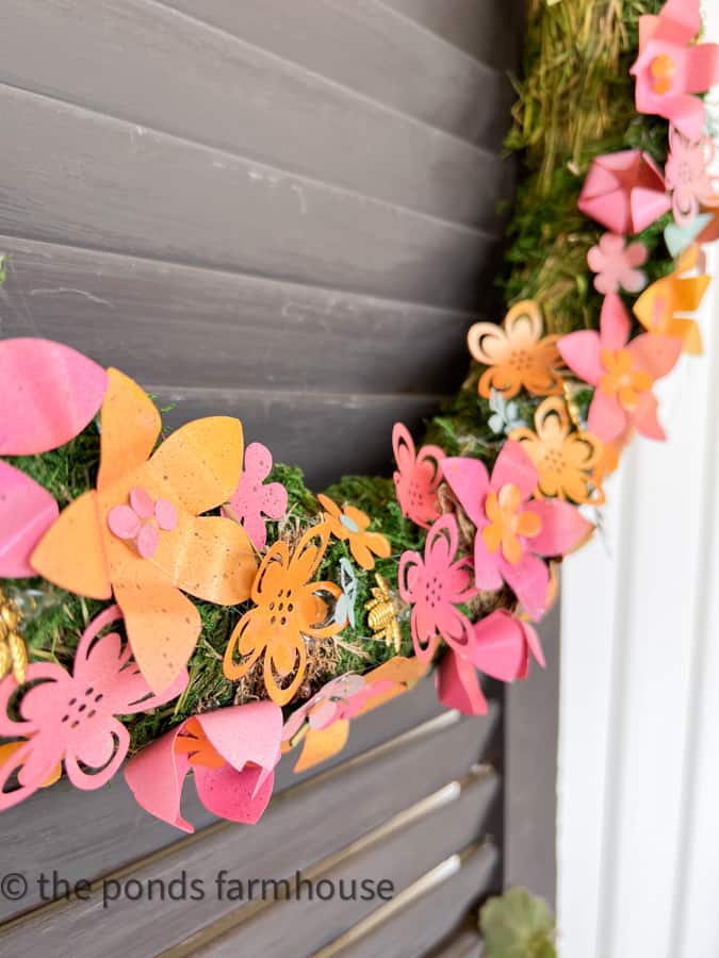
Work out how long the pink daisy cutout at 512,525 is. Report lengths in millimetres.

About 58 mm, I think.

Looking at this picture, how long is the orange daisy cutout at 156,529? Report lengths in millimetres.

Around 71 mm long.

Need the flower center at 508,523's length. Report lengths in millimetres.

Around 28 mm long.

Between the two, the gold bee embellishment at 383,614 and the small pink flower cutout at 438,591, which is the larger?

In real life, the small pink flower cutout.

